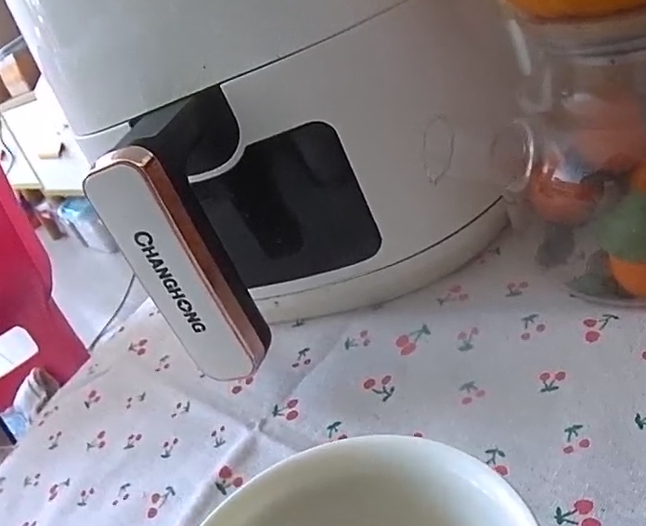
the point at (166, 154)/the point at (227, 231) closer to camera = The point at (166, 154)
larger camera distance the point at (115, 282) or the point at (426, 104) = The point at (115, 282)
the point at (609, 203) distance from lens = 0.272m
the point at (95, 175) depth from viewpoint = 0.265m
straight-line distance the point at (609, 203) to the point at (426, 104) = 0.091m
distance from camera to the point at (247, 86) = 0.290m
